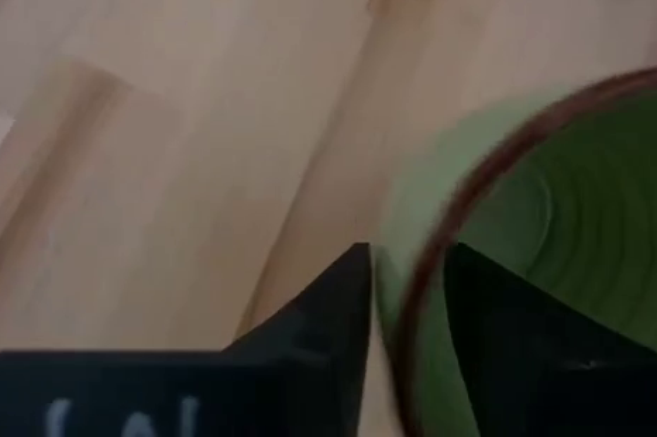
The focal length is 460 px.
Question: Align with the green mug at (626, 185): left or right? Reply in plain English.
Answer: In this image, the green mug at (626, 185) sits on the gripper's right.

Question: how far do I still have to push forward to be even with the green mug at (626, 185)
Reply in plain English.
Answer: Looking down the gripper's axis, the fingertips are behind the green mug at (626, 185) by 2.5 centimeters.

